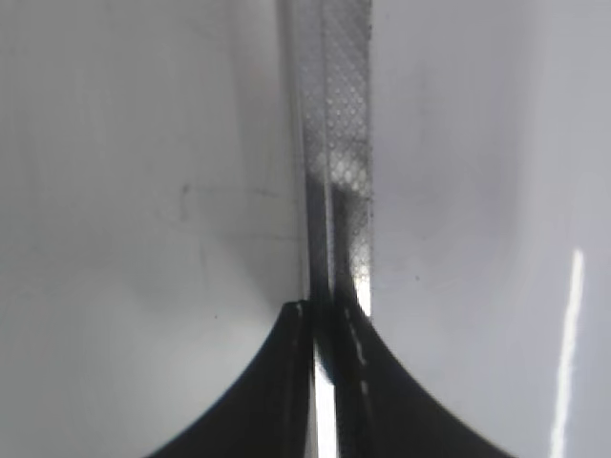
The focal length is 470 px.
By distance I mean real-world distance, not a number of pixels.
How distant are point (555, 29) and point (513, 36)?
0.01 m

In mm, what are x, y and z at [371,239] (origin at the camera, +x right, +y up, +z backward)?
(17, -7, -120)

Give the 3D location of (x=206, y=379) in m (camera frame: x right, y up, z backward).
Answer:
(-0.027, -0.046, -0.131)

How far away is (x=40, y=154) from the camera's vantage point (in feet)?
0.36

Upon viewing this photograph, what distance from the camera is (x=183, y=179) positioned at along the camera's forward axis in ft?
0.38

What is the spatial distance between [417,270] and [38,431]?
114mm

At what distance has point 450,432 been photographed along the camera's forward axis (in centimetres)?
6.7

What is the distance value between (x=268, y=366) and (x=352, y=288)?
41mm

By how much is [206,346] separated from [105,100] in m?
0.07

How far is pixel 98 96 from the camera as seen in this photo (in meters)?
0.11

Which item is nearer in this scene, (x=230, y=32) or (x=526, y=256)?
(x=230, y=32)

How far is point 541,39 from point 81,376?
144mm

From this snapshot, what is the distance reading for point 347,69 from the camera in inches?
4.20

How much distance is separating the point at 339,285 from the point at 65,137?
74 millimetres

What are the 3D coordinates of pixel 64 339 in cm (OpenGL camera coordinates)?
(-6.3, -3.3, -12.4)

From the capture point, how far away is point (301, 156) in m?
0.11

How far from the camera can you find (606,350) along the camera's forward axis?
13.8 centimetres

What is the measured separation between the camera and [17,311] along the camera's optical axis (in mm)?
121

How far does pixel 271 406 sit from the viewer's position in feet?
0.24
